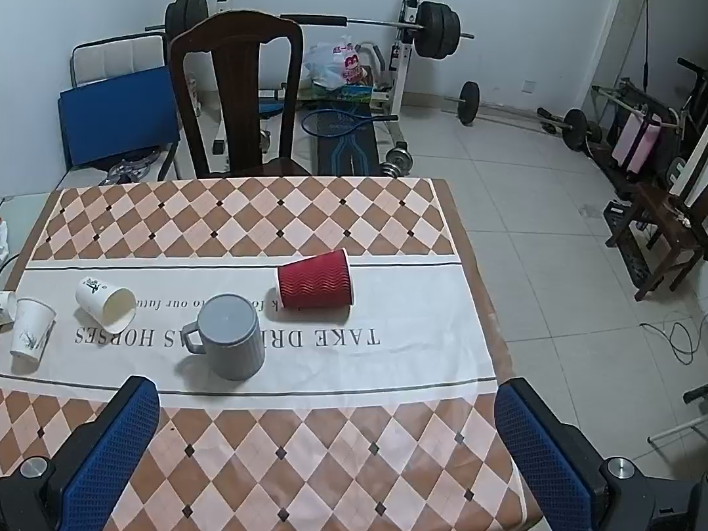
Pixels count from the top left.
Question: A sideways reach starts at the grey mug and ends at the white paper cup @ (106, 303). Which image direction is that, left or right?
Answer: Left

Question: If the grey mug started tipping sideways toward the white paper cup @ (106, 303), which side of the grey mug, left or right as the camera sees it, would need a brace?
Answer: Left

